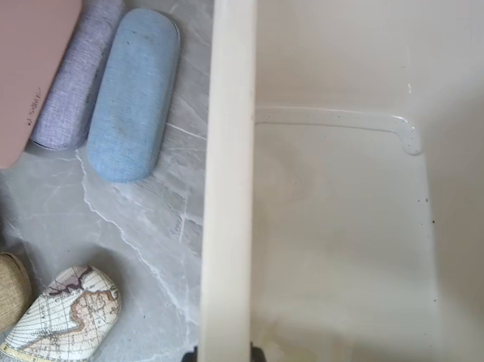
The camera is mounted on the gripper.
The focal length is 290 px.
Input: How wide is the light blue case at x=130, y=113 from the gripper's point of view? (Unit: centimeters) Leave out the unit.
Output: 6.3
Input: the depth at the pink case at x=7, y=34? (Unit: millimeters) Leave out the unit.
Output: 215
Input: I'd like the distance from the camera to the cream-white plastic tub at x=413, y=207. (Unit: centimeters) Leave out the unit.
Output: 25.8
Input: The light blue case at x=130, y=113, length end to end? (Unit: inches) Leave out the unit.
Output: 6.4
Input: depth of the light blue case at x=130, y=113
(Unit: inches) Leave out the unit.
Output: 10.2
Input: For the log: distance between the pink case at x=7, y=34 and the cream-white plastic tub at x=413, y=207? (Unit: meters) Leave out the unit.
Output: 0.357
